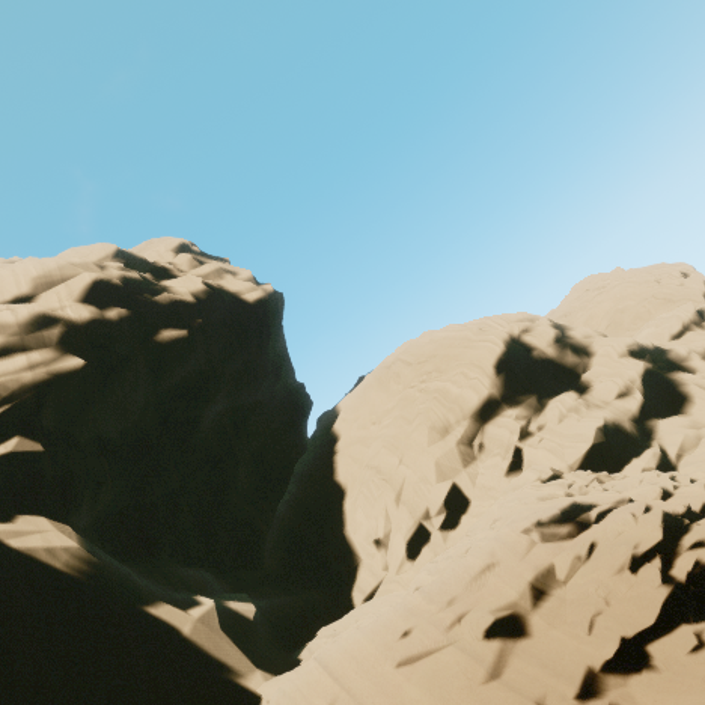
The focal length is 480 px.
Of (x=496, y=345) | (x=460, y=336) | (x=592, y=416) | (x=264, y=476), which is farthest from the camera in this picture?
(x=264, y=476)

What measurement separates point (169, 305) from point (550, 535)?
2578 cm

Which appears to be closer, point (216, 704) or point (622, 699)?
point (622, 699)

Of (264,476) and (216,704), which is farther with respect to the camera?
(264,476)

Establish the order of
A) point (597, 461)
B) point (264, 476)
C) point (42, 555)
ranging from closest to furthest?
point (42, 555) < point (597, 461) < point (264, 476)

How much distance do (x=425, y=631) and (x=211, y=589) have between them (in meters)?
11.8

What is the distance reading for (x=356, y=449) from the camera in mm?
24961

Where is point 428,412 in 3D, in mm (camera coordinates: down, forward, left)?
(2621, 21978, -3326)

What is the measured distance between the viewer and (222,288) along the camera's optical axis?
123ft

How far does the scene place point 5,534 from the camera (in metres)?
15.6

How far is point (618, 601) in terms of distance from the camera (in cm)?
1196

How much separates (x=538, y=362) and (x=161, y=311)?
2267 cm

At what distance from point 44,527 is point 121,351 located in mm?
11900

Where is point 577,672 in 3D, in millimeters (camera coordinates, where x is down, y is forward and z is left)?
(6604, 10638, -4618)

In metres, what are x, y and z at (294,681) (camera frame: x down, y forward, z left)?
(7.19, 10.89, 1.31)

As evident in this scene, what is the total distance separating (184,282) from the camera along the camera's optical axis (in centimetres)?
3451

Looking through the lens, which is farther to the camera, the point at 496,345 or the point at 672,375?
the point at 672,375

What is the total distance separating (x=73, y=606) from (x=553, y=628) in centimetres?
1386

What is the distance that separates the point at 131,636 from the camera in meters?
15.1

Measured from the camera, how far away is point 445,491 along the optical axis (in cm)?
2010

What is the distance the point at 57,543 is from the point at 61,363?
9318mm

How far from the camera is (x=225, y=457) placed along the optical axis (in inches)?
1113

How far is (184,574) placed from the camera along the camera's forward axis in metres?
19.3
